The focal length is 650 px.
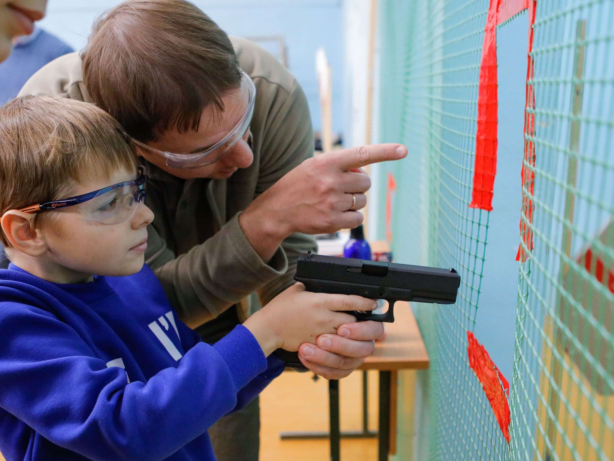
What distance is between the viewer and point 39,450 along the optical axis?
0.71 metres

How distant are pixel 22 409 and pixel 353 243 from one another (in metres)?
1.01

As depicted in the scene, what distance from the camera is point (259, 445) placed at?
1.73 metres

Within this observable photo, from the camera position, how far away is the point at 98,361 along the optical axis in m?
0.67

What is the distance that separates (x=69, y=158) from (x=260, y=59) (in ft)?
1.70

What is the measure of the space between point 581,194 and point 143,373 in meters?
0.57

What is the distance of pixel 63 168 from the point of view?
708 mm

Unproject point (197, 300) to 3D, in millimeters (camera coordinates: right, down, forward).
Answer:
(-167, 108, 1004)

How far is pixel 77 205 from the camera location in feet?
2.35

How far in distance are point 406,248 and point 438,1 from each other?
778 millimetres

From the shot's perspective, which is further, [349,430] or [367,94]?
[367,94]

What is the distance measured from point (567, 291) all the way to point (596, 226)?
7cm

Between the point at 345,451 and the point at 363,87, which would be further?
the point at 363,87

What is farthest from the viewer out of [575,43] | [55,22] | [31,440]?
[55,22]

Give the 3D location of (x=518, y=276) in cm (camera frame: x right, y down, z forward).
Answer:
(22, 5, 66)

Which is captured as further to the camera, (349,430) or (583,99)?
(349,430)

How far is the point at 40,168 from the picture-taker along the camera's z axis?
704mm

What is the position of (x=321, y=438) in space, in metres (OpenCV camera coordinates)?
(0.05, 0.75, 2.33)

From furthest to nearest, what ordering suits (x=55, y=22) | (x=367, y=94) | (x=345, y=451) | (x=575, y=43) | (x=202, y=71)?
1. (x=55, y=22)
2. (x=367, y=94)
3. (x=345, y=451)
4. (x=202, y=71)
5. (x=575, y=43)

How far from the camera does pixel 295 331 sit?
783 mm

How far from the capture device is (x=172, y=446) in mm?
664

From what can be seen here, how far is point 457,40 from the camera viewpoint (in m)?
0.93

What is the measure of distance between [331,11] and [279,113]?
8404 mm
